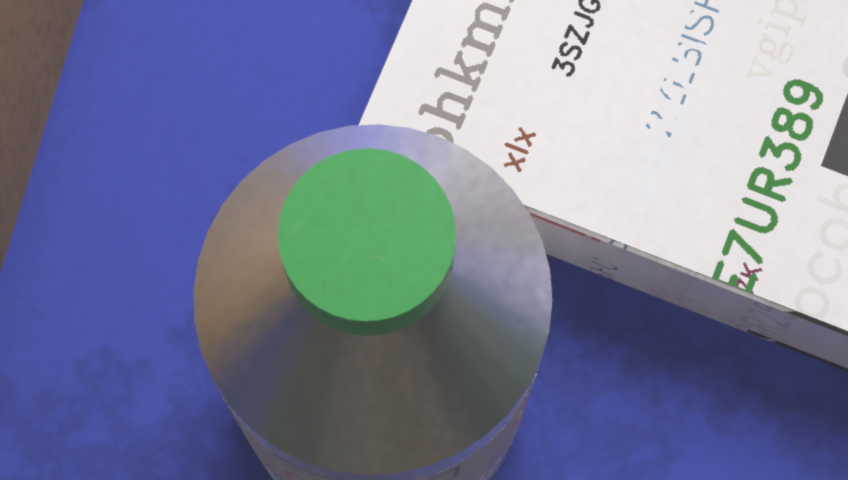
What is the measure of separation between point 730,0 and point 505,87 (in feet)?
0.20

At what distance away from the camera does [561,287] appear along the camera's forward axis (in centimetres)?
49.0

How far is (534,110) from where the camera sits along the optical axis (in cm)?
46.6

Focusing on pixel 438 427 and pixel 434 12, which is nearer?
pixel 438 427

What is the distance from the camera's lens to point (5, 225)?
1.585ft

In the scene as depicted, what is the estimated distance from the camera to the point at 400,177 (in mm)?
329

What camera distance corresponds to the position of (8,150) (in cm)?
47.0

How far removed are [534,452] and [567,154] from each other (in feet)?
0.25

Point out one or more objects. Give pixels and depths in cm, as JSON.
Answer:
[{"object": "bottle", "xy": [374, 308], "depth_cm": 32.4}]

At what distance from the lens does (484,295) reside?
354 millimetres

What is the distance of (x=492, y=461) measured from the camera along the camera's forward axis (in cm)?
43.1

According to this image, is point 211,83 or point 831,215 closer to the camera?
point 831,215

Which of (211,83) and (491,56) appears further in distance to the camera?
(211,83)

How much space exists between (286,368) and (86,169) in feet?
0.53

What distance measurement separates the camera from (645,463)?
479 millimetres

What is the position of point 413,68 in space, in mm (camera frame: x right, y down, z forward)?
(-3, -41, 469)

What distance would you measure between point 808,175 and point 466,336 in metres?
0.14

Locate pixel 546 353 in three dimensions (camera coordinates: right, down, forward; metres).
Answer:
(0.031, 0.028, 0.485)
